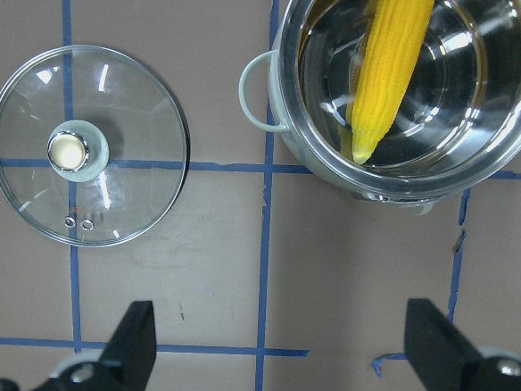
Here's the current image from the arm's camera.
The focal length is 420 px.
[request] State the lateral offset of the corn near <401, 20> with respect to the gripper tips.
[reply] right 12.5 cm
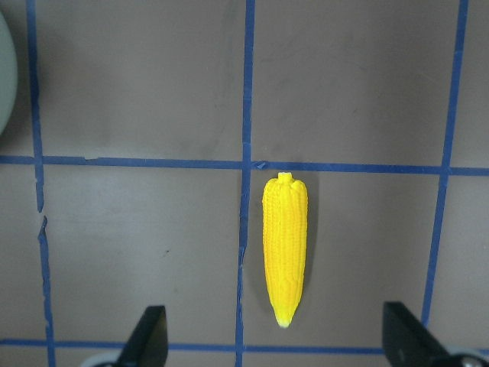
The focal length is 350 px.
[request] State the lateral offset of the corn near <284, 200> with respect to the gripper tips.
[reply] right 2.7 cm
